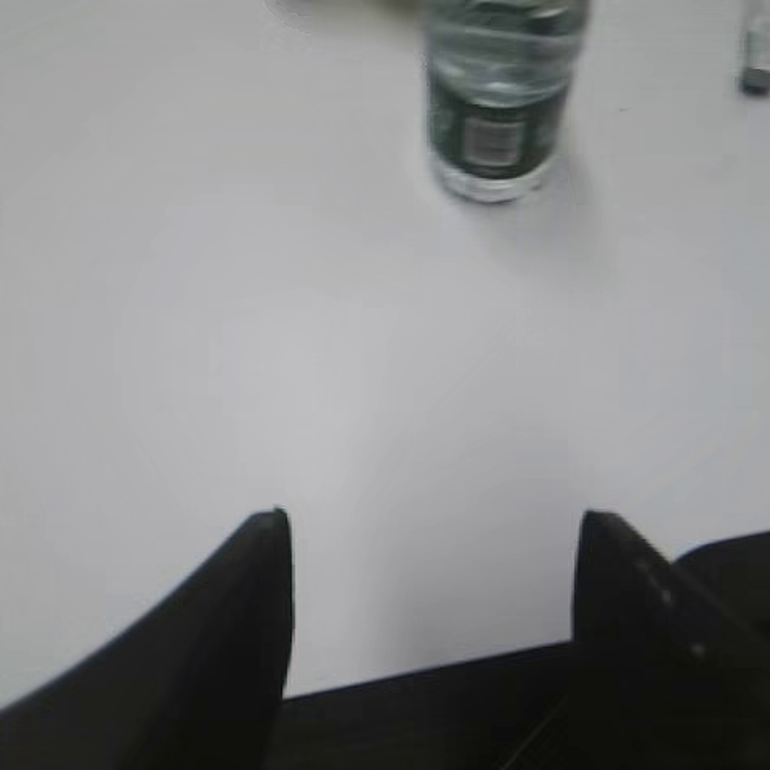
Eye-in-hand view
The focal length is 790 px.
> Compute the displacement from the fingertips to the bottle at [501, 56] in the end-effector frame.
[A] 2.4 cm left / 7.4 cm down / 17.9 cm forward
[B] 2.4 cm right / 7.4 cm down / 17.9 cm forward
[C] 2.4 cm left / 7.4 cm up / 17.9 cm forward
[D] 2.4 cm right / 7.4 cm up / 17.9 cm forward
[D]
